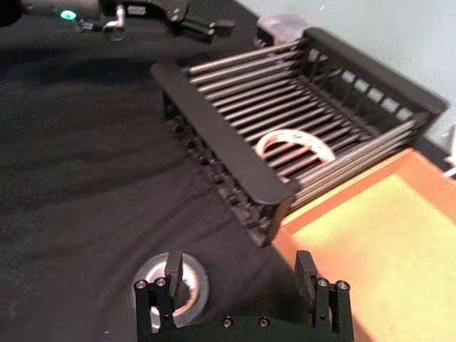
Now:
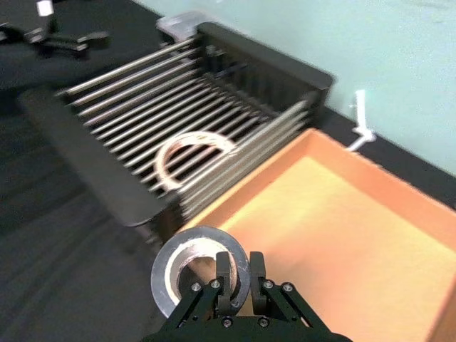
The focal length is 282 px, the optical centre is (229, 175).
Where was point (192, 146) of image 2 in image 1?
[286, 143]
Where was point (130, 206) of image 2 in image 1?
[260, 187]
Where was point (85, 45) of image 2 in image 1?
[213, 30]
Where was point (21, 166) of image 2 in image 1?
[127, 130]
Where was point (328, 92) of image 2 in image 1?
[437, 117]
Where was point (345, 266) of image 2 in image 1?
[429, 289]
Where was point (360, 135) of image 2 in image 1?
[451, 165]
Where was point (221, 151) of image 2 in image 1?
[314, 153]
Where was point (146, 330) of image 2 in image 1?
[237, 301]
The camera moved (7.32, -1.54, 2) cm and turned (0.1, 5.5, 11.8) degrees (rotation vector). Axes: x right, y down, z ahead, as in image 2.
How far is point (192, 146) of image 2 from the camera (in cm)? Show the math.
Match in image 1: (286, 143)
Lens distortion: small
With the camera's turn undone = (286, 143) rotated by (-0.1, -5.5, -11.8) degrees = (251, 136)
Shift in x = 251 - 192 = 59 px
Pixels from centre = 251 - 229 = 22 px
Depth = (focal length × move right - pixels from centre × move ahead) / shift = (282 × 7.32 - 22 × 2) / 59 = (2064.24 - 44) / 59 = 2020.24 / 59 = 34.2 cm
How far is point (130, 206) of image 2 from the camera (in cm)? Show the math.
Match in image 1: (260, 187)
Lens distortion: small
With the camera's turn undone = (260, 187) rotated by (-0.1, -5.5, -11.8) degrees = (235, 184)
Shift in x = 235 - 130 = 105 px
Pixels from centre = 235 - 229 = 6 px
Depth = (focal length × move right - pixels from centre × move ahead) / shift = (282 × 7.32 - 6 × 2) / 105 = (2064.24 - 12) / 105 = 2052.24 / 105 = 19.5 cm
